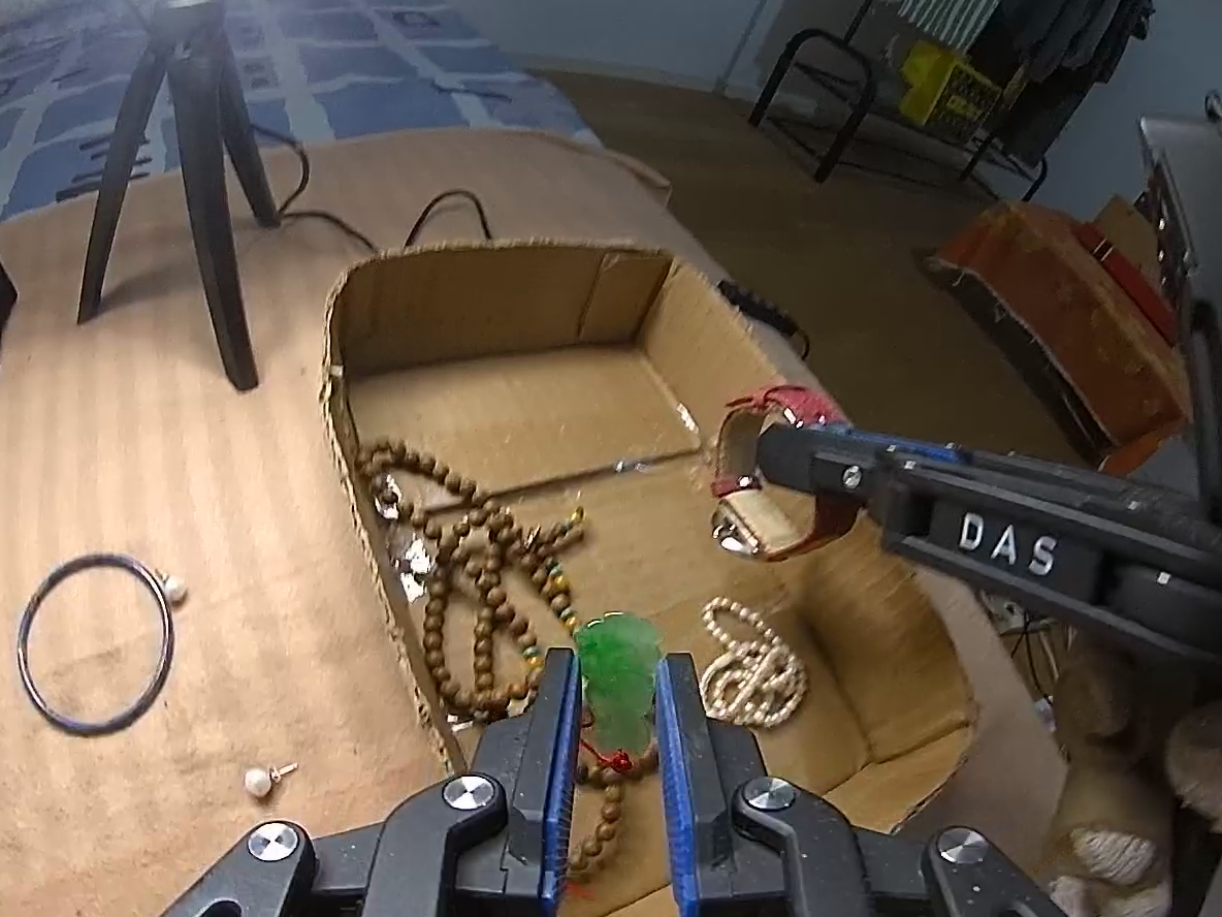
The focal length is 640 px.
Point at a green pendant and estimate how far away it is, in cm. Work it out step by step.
Position in the image: (619, 647)
Opposite edges: (614, 612), (635, 755)
Apparent size = √((635 − 614)² + (755 − 612)²) = 145 px
Physical size ≈ 2.9 cm
Distance from the camera = focal length × physical size ÷ apparent size = 640 × 2.9 ÷ 145 = 12.8 cm
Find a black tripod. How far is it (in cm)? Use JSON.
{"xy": [189, 51], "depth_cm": 15.8}
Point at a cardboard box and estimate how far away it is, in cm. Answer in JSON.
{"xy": [568, 377], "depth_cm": 30.2}
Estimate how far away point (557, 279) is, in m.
0.28
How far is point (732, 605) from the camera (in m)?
0.26
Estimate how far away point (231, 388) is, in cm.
24.9
